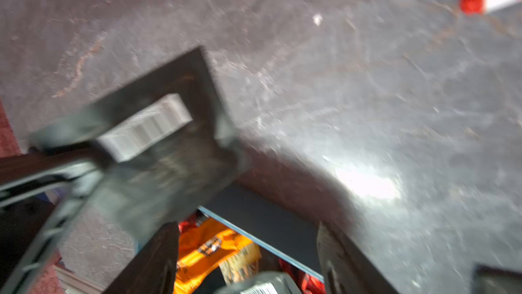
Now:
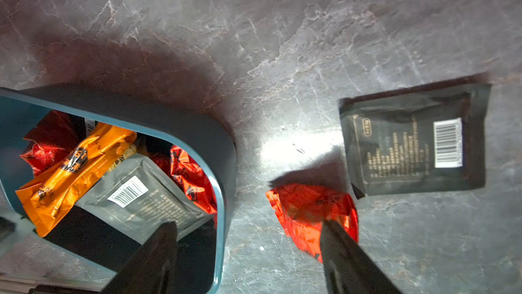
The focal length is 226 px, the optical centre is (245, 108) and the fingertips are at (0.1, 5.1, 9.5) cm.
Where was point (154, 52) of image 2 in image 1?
[290, 166]
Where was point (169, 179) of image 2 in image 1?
[300, 293]
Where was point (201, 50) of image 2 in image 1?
[339, 180]
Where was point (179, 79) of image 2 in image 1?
[309, 194]
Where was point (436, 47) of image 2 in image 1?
out of view
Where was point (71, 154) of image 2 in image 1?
[208, 240]
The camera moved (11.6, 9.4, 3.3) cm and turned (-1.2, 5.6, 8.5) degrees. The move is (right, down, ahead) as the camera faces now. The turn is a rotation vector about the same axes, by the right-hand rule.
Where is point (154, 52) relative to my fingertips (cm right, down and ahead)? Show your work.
In image 1: (290, 166)
Lens distortion: small
Corrected for the turn = (290, 166) rotated by (1.2, -5.6, -8.5) degrees = (275, 155)
Disparity in x = 275 - 154 = 121 px
Pixels from centre = 275 - 245 = 30 px
Depth = (focal length * move right - pixels from centre * move ahead) / disparity = (226 * 11.6 - 30 * 3.3) / 121 = (2621.6 - 99) / 121 = 2522.6 / 121 = 20.8 cm
Right of the camera: about -8.4 cm
Down from the camera: about -4.8 cm
Offset = (right, down, depth) - fingertips = (-8.4, -4.8, 20.8) - (0.1, 5.1, 9.5) = (-8.5, -9.9, 11.3) cm
Between the fingers? no
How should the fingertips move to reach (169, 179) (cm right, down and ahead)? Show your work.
In image 1: (300, 293)
Lens distortion: small
Corrected for the turn = (300, 293) rotated by (1.2, -5.6, -8.5) degrees = (302, 273)
Disparity in x = 302 - 169 = 133 px
Pixels from centre = 302 - 245 = 57 px
Depth = (focal length * move right - pixels from centre * move ahead) / disparity = (226 * 11.6 - 57 * 3.3) / 133 = (2621.6 - 188.1) / 133 = 2433.5 / 133 = 18.3 cm
Right of the camera: about -6.2 cm
Down from the camera: about 5.4 cm
Offset = (right, down, depth) - fingertips = (-6.2, 5.4, 18.3) - (0.1, 5.1, 9.5) = (-6.3, 0.3, 8.8) cm
Between the fingers? no
